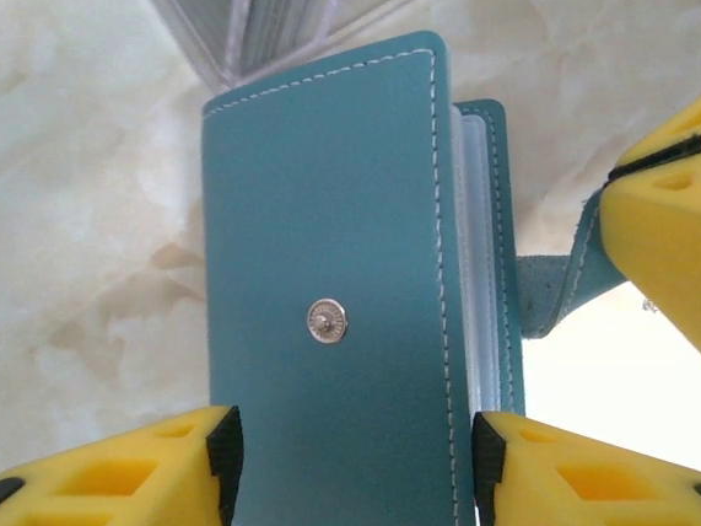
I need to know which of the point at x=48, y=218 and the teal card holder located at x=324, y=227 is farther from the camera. the point at x=48, y=218
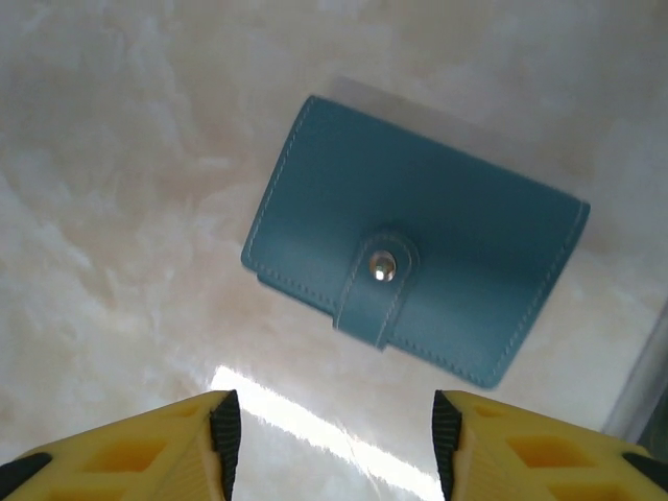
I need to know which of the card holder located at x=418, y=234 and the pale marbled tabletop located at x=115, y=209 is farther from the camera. the pale marbled tabletop
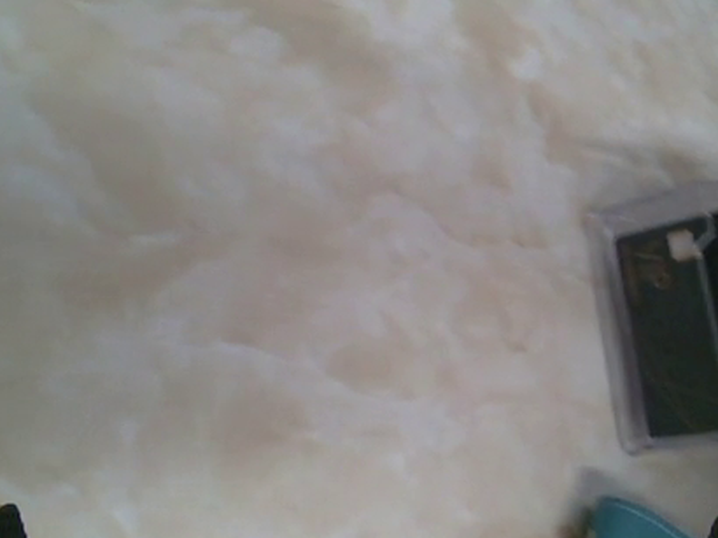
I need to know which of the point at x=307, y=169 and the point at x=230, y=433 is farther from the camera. the point at x=307, y=169
